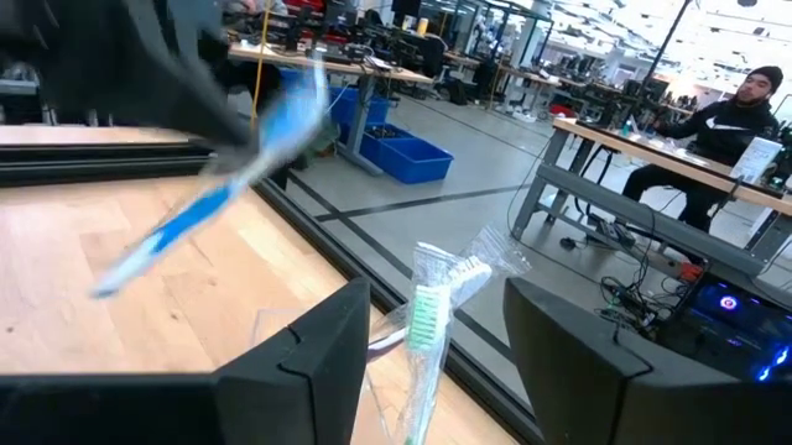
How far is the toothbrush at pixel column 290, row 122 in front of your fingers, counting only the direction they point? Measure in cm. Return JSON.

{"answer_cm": 9.9}

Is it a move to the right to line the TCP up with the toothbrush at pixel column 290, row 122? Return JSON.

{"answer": false}

